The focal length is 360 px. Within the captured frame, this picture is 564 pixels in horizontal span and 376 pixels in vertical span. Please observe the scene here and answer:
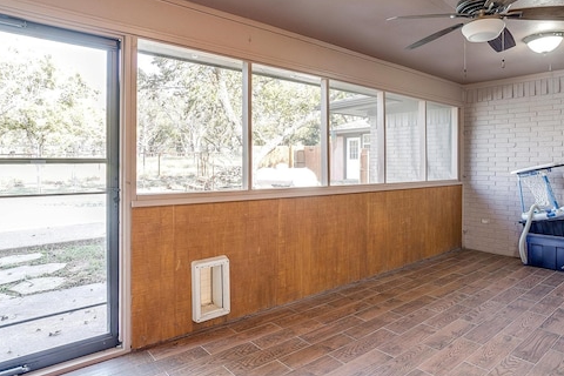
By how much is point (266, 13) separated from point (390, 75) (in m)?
2.12

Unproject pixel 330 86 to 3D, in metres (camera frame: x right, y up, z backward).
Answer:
(0.52, 1.09, -3.76)

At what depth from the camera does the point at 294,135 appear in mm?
3521

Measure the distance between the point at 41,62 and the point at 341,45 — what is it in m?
2.67

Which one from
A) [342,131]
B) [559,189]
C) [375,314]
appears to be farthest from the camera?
[559,189]

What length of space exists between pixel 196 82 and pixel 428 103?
3.55 m

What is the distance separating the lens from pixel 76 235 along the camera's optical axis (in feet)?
8.13

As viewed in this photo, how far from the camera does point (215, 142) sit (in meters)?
3.00

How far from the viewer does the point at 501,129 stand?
5186 mm

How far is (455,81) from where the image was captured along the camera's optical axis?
5.31m

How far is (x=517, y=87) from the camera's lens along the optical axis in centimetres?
498

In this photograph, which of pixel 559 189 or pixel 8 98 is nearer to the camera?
pixel 8 98

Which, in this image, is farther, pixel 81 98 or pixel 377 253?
pixel 377 253

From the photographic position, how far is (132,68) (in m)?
2.52

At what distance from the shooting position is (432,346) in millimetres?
2697

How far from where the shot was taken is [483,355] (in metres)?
2.57

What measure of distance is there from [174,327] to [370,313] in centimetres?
168

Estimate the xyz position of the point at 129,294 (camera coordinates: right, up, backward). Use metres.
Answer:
(-1.06, -0.74, -2.60)

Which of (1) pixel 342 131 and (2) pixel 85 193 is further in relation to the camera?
(1) pixel 342 131

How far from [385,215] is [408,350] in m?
1.99

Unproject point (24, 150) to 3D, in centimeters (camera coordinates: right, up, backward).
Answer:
(-160, 24, -226)

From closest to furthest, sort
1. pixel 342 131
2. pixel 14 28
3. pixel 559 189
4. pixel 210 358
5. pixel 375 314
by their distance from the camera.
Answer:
pixel 14 28
pixel 210 358
pixel 375 314
pixel 342 131
pixel 559 189

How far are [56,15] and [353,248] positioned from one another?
3.34 metres
